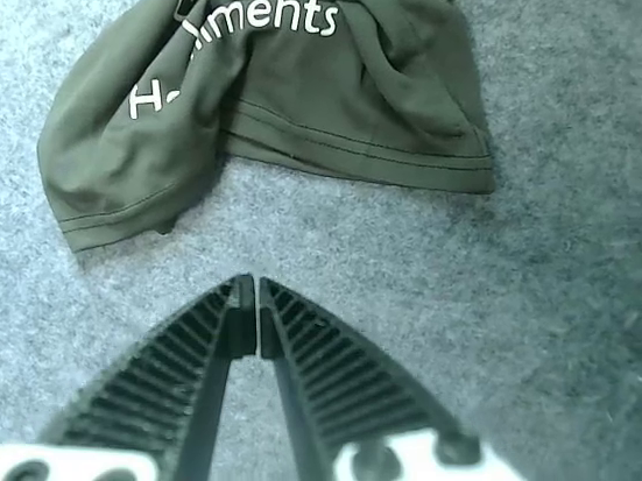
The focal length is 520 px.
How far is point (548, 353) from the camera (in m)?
0.26
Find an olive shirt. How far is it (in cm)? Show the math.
Position in the image: (298, 75)
Endpoints: (55, 100), (470, 41)
Size in pixels = √((470 − 55)² + (100 − 41)²) = 419 px
Actual size ≈ 21.9 cm
Depth = focal length × actual size ÷ size in pixels = 520 × 21.9 ÷ 419 = 27.2 cm
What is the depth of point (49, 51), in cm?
30.9
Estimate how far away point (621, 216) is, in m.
0.26
